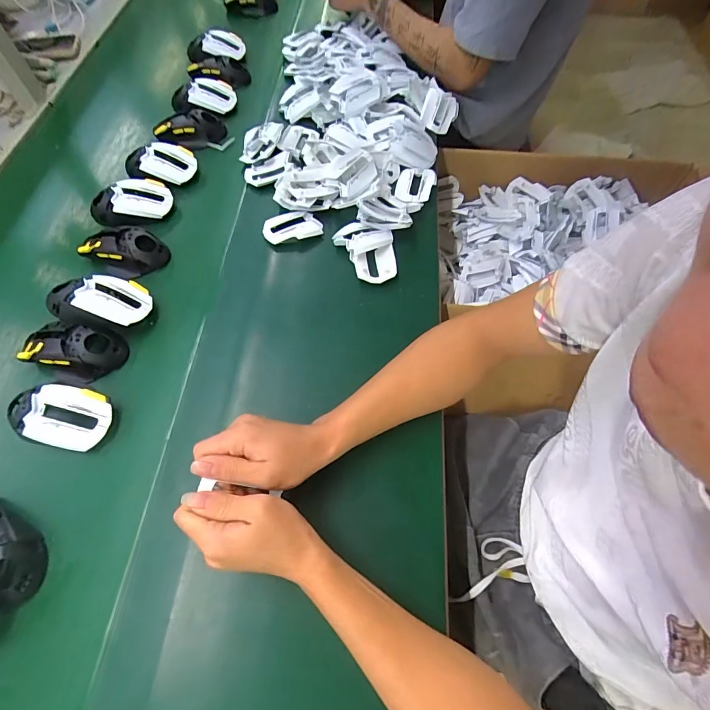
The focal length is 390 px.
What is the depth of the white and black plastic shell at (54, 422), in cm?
42.9
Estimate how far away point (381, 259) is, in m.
0.542
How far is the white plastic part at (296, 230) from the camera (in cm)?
57.4
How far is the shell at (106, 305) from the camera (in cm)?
49.4
